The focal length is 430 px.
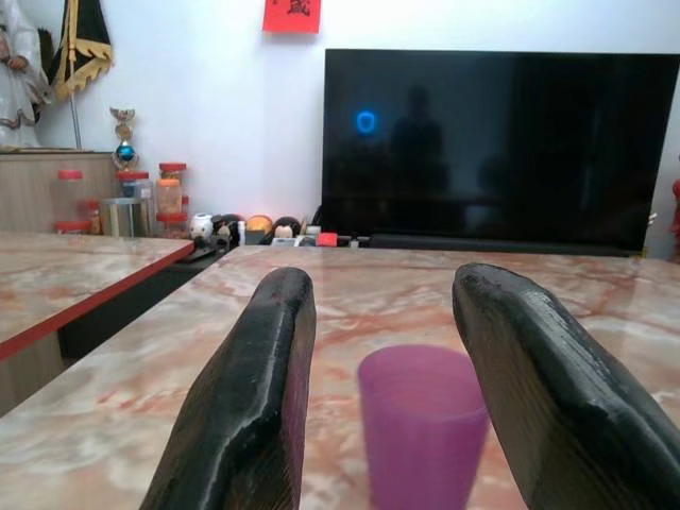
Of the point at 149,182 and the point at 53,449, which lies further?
the point at 149,182

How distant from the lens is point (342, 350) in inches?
17.04

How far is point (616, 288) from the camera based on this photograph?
2.117 feet

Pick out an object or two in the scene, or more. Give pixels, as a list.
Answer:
- purple cup (423, 423)

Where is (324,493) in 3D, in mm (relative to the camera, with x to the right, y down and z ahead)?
(-8, 145, 250)

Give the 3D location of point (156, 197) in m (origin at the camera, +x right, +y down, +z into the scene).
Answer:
(-0.625, -0.177, 1.470)

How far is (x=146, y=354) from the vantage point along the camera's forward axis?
16.42 inches

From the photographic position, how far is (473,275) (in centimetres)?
9.4

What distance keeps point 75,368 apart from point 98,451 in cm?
13.7

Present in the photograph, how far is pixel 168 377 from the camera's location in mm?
376

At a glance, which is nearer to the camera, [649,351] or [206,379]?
[206,379]

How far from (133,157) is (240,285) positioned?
1.220 meters

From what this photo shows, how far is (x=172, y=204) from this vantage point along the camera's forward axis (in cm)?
146.2

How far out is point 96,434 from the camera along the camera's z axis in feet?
0.989

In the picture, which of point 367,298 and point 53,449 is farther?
point 367,298

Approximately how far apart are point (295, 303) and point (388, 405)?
0.465 feet

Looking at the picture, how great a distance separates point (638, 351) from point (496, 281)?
1.510 ft

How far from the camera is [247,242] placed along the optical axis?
1.477m
